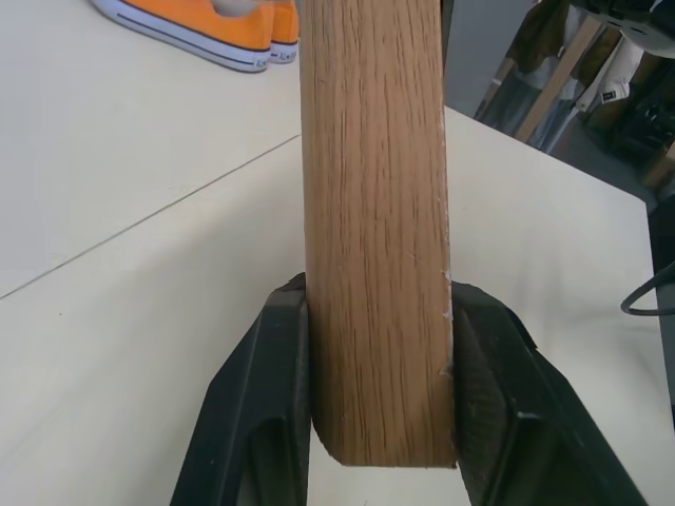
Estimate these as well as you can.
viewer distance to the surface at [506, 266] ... 36 centimetres
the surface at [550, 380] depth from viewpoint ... 6 centimetres
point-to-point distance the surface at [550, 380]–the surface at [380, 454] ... 3 centimetres
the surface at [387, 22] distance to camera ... 8 centimetres
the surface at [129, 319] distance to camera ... 22 centimetres
